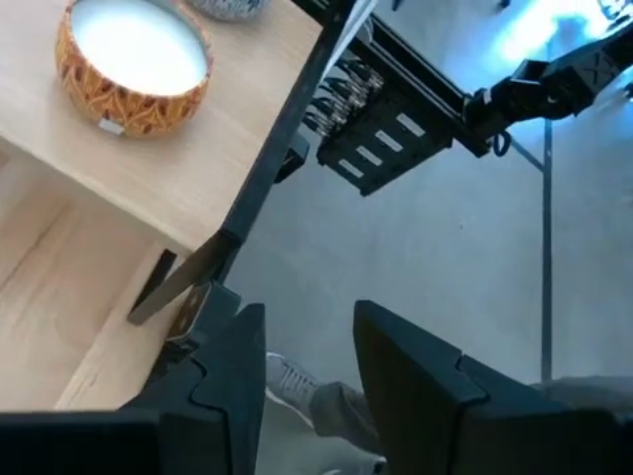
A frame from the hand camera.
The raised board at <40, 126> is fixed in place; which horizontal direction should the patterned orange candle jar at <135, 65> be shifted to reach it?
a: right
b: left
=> b: left
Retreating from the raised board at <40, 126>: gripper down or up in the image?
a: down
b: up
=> a: down
